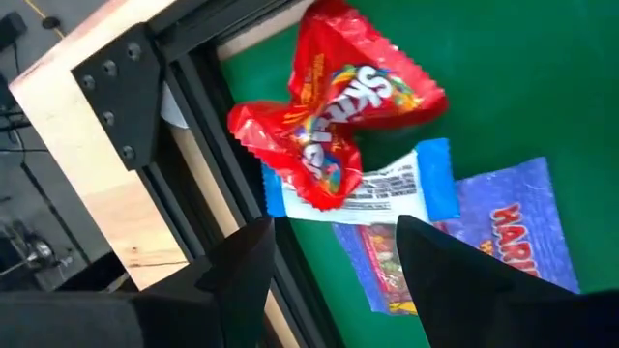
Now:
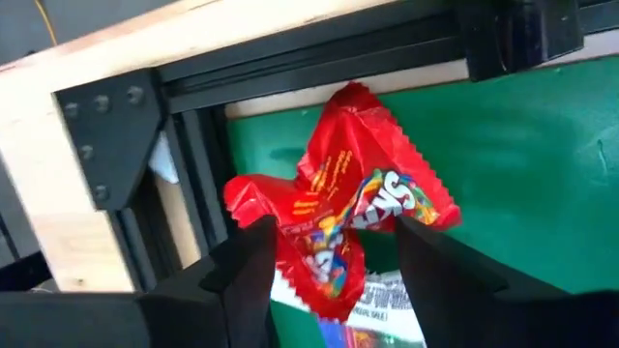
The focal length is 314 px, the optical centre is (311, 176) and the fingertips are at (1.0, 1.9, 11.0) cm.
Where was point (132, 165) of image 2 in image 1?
[148, 121]
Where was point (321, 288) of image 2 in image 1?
[319, 185]
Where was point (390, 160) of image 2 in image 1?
[364, 57]
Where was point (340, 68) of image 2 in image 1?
out of view
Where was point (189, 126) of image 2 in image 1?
[186, 71]
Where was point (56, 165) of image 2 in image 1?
[90, 146]
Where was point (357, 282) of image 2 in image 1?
[354, 177]
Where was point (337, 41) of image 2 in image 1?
out of view
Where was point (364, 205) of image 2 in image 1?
[335, 95]
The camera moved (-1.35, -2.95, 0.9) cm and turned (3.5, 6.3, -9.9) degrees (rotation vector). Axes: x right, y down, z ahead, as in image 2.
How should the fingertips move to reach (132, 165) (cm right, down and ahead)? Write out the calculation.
Same point in image 1: (148, 121)
Lens distortion: small
Without the rotation = (148, 121) rotated by (-3.5, -6.3, 9.9) degrees = (115, 106)
Parallax in y = 106 − 165 = -59 px
Pixels from centre = 106 − 176 = -70 px
Depth = (focal length × move down − pixels from centre × move ahead) ÷ parallax = (314 × (-2.95) − (-70) × 0.9) ÷ (-59) = (-926.3 − (-63)) ÷ (-59) = -863.3 ÷ (-59) = 14.6 cm
Right of the camera = (x − centre x) × depth ÷ focal length = (132 − 311) × 14.6 ÷ 314 = -8.3 cm
Down from the camera = (y − centre y) × depth ÷ focal length = (165 − 176) × 14.6 ÷ 314 = -0.5 cm
From the fingertips = (right, down, depth) − fingertips = (-8.3, -0.5, 14.6) − (1.0, 1.9, 11.0) = (-9.3, -2.4, 3.6) cm
Between the fingers? no
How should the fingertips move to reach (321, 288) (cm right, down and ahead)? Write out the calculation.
Same point in image 1: (319, 185)
Lens distortion: small
Without the rotation = (319, 185) rotated by (-3.5, -6.3, 9.9) degrees = (281, 203)
Parallax in y = 203 − 288 = -85 px
Pixels from centre = 203 − 176 = 27 px
Depth = (focal length × move down − pixels from centre × move ahead) ÷ parallax = (314 × (-2.95) − 27 × 0.9) ÷ (-85) = (-926.3 − 24.3) ÷ (-85) = -950.6 ÷ (-85) = 11.2 cm
Right of the camera = (x − centre x) × depth ÷ focal length = (321 − 311) × 11.2 ÷ 314 = 0.4 cm
Down from the camera = (y − centre y) × depth ÷ focal length = (288 − 176) × 11.2 ÷ 314 = 4.0 cm
From the fingertips = (right, down, depth) − fingertips = (0.4, 4.0, 11.2) − (1.0, 1.9, 11.0) = (-0.6, 2.1, 0.2) cm
Between the fingers? no
